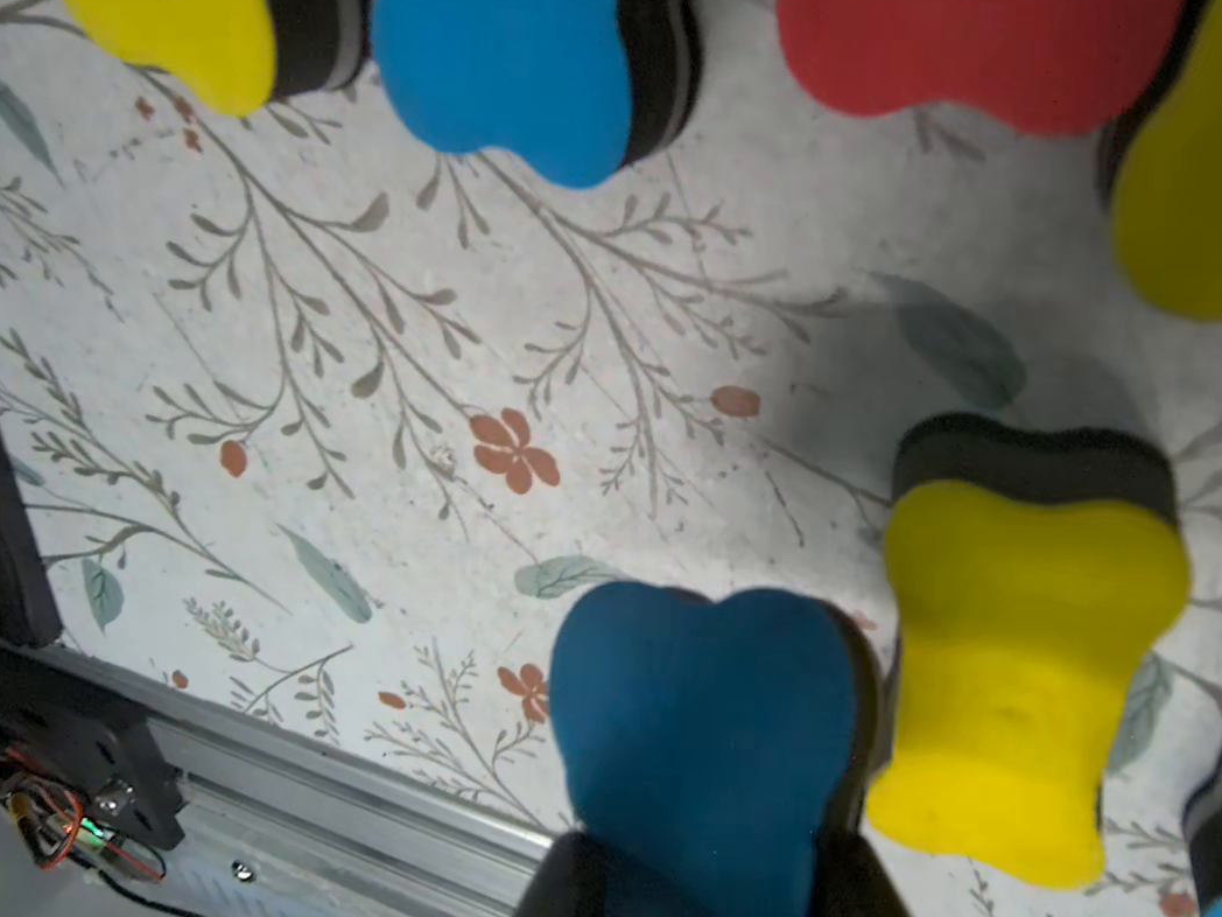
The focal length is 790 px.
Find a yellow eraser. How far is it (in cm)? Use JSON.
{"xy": [1015, 687], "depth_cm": 11.1}
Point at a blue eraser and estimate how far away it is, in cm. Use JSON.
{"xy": [700, 699], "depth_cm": 9.0}
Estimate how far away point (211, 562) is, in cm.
20.5
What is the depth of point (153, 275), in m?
0.16
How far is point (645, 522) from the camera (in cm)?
14.8
